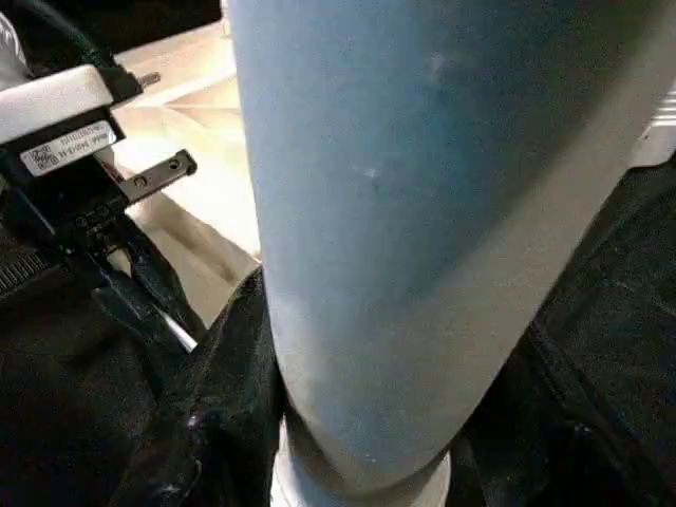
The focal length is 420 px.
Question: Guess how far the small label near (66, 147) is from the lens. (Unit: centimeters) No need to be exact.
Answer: Estimated at 17 centimeters.

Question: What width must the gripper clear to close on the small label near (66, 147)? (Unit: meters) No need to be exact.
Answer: Approximately 0.01 meters.

